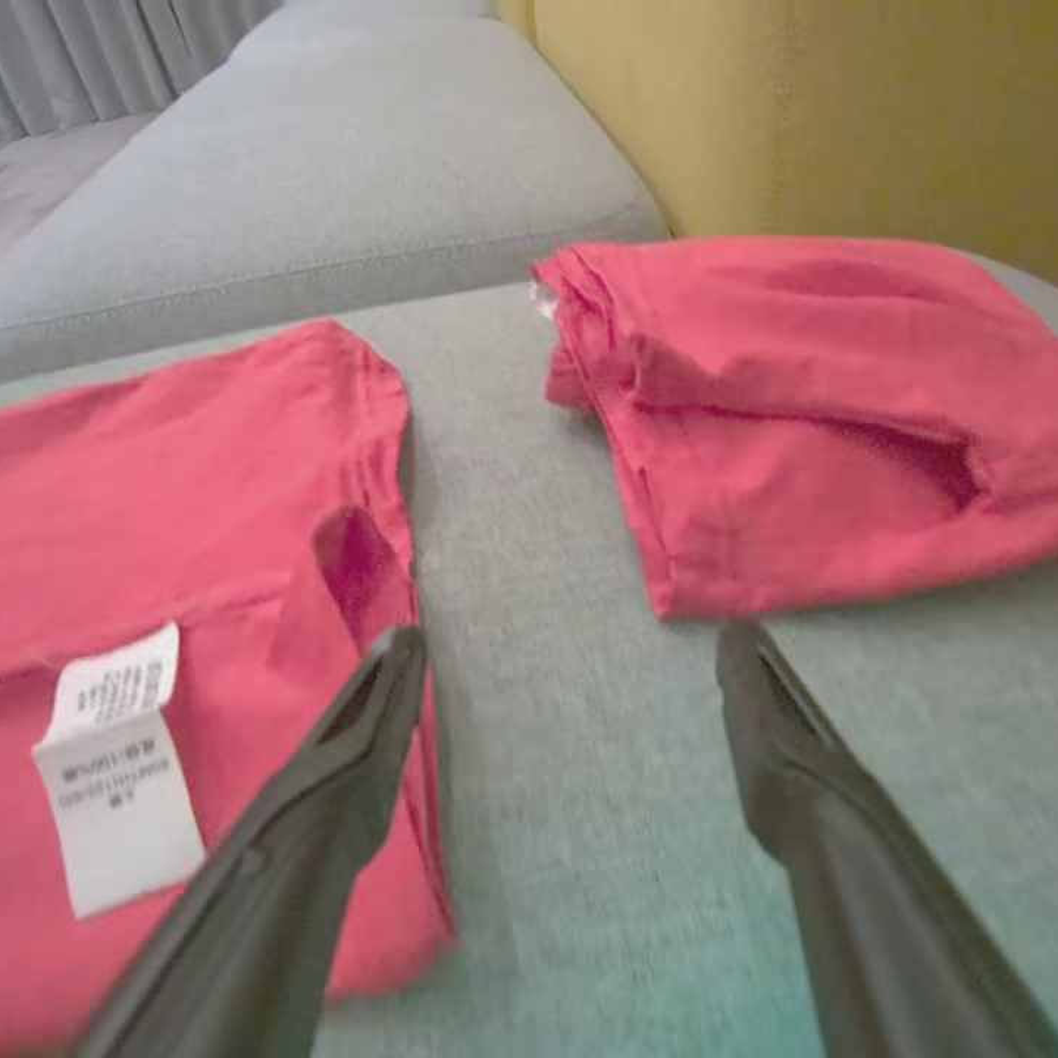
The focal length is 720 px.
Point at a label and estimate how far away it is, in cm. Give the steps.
Pixel: (110, 764)
Edges: (41, 779), (181, 764)
Apparent span = sqrt((181 - 41)**2 + (779 - 764)**2) = 141 px
True span ~ 2.6 cm
Distance = focal length * true span / apparent span = 720 * 2.6 / 141 = 13.3 cm
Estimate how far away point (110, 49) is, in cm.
269.4
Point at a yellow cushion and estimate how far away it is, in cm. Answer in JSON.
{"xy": [867, 103], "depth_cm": 41.8}
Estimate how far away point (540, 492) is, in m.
0.213
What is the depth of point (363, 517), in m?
0.190
